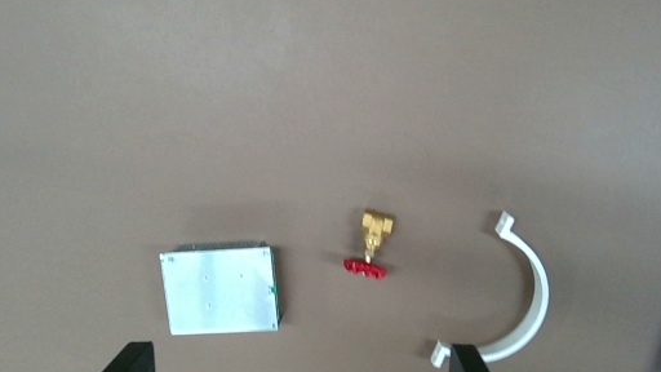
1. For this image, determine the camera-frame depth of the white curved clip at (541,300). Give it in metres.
approximately 0.568 m
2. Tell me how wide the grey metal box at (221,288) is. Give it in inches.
approximately 5.3 in
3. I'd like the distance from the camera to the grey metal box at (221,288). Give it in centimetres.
approximately 57.5 cm
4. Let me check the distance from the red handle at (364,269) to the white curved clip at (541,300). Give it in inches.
approximately 8.1 in
